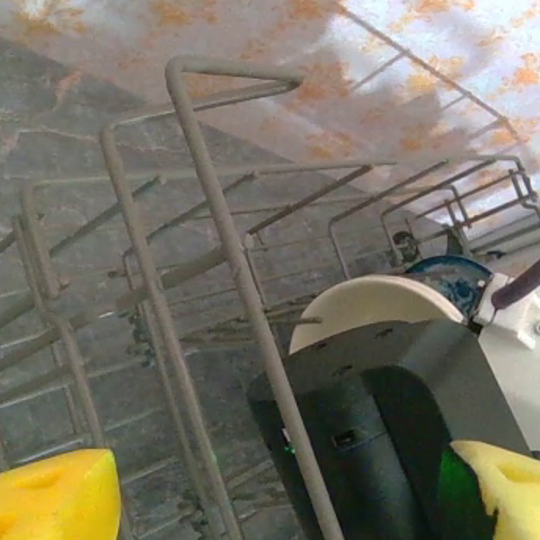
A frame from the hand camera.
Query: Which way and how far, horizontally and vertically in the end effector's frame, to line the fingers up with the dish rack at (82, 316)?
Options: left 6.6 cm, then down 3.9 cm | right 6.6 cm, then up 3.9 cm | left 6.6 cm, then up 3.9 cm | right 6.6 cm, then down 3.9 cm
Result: left 6.6 cm, then down 3.9 cm
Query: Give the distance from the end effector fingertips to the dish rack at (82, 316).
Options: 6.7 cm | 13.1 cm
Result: 13.1 cm
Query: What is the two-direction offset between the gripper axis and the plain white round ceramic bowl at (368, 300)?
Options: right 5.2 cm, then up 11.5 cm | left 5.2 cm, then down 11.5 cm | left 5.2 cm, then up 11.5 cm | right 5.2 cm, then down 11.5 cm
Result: right 5.2 cm, then down 11.5 cm
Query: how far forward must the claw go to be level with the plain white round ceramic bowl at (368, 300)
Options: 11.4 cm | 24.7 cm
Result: 24.7 cm
